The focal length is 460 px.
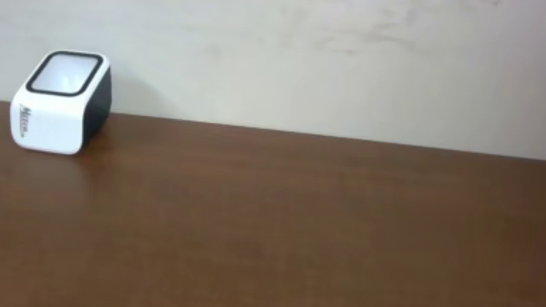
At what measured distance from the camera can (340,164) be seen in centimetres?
57.0

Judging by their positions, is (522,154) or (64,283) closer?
(64,283)

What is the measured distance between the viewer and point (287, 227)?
0.438 m

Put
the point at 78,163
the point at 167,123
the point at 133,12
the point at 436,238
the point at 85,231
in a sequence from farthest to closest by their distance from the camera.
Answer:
the point at 167,123 > the point at 133,12 > the point at 78,163 > the point at 436,238 > the point at 85,231

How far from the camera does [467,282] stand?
0.404 meters

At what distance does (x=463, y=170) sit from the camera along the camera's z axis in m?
0.599

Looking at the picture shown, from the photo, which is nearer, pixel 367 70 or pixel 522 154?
pixel 367 70

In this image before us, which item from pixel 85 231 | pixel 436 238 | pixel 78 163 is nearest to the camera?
pixel 85 231

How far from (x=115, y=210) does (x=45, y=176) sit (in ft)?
0.332

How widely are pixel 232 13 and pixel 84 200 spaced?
0.295 metres

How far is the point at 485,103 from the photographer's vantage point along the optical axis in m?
0.623

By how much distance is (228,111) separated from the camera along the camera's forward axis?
630 millimetres

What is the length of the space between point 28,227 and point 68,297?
0.102 m

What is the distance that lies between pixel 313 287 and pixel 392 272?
7.6 centimetres

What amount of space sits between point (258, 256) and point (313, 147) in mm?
242

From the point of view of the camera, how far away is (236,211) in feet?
1.479

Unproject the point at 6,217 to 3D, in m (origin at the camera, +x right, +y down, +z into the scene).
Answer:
(-0.244, 0.058, 0.388)

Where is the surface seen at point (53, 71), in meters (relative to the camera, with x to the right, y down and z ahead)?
(-0.266, -0.100, 0.525)

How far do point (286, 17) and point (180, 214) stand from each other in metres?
0.287

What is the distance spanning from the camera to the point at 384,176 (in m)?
0.557

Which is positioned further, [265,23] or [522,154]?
[522,154]

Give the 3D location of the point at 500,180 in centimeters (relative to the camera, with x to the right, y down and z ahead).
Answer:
(26.4, 3.3, 58.7)

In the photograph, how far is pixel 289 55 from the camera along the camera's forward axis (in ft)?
1.960
